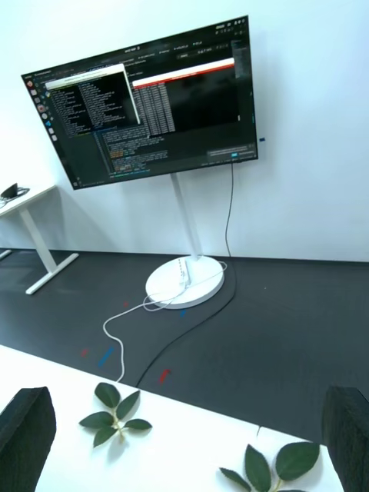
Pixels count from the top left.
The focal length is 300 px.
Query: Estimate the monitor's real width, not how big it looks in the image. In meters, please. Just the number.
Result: 0.62
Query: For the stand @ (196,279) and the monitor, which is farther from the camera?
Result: stand
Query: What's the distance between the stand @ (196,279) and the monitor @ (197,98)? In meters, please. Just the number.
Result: 1.09
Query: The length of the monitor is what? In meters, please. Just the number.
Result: 1.08
